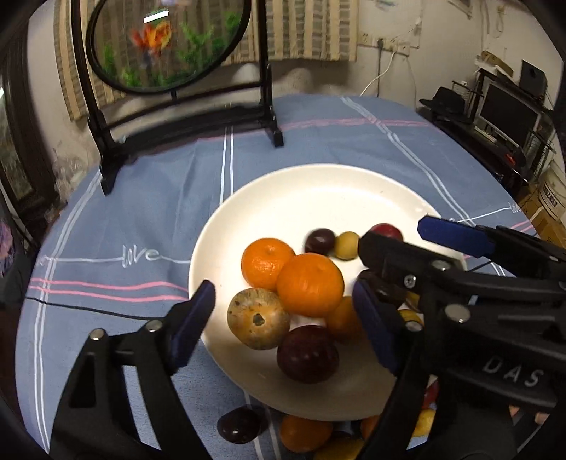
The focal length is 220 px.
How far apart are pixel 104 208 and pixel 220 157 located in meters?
0.22

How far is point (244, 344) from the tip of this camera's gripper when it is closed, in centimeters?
5.7

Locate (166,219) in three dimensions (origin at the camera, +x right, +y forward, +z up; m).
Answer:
(-0.145, 0.243, 0.006)

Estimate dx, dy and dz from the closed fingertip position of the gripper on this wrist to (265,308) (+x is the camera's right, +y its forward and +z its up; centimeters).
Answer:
(-1.1, 0.7, -2.1)

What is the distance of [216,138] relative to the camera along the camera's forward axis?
0.39m

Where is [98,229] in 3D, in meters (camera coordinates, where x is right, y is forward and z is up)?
(-0.277, 0.239, -0.008)

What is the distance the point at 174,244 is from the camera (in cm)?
22.2

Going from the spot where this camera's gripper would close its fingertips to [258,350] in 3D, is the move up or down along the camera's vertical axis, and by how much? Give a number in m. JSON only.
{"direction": "down", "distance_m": 0.061}

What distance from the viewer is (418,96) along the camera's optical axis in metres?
0.96

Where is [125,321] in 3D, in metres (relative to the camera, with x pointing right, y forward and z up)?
(-0.155, 0.157, -0.096)

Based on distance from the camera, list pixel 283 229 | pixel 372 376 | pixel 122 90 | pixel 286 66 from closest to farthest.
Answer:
pixel 372 376 < pixel 283 229 < pixel 122 90 < pixel 286 66

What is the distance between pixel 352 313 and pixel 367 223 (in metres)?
0.12

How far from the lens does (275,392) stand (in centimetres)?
10.9

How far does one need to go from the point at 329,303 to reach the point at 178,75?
0.40 meters

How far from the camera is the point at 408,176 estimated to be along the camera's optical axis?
0.923 feet

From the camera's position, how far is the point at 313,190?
0.815 ft

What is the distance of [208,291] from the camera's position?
99mm

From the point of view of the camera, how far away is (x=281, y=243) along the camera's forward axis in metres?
0.17

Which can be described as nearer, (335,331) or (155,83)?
(335,331)

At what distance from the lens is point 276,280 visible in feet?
0.47

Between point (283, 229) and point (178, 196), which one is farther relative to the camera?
point (178, 196)

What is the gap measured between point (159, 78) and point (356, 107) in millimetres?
437

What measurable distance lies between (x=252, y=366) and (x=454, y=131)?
128.1 cm

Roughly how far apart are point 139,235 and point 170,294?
101mm

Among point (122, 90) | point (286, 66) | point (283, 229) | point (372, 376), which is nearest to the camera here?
point (372, 376)

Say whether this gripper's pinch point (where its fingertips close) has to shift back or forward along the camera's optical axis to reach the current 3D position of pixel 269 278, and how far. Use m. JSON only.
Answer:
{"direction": "forward", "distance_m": 0.024}

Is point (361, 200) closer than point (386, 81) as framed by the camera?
Yes
